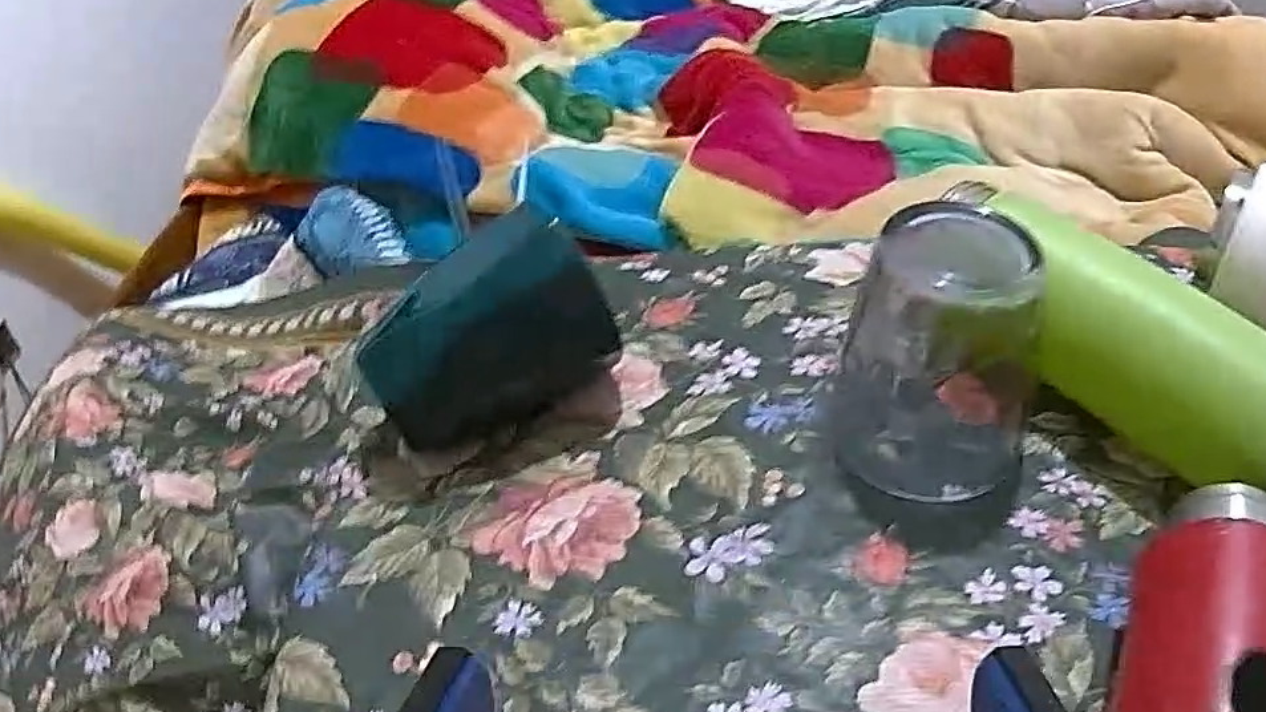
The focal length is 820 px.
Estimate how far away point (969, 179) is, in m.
0.564
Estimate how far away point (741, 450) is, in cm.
29.7
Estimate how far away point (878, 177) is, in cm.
60.8
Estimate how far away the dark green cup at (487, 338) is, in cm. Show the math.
True span ≈ 8.9 cm
Edge pixels: (385, 414), (590, 264)
Span in pixels = √((590 - 385)² + (414 - 264)²) = 254 px
Distance from the camera = focal length × true span / span in pixels = 820 × 8.9 / 254 = 28.7 cm
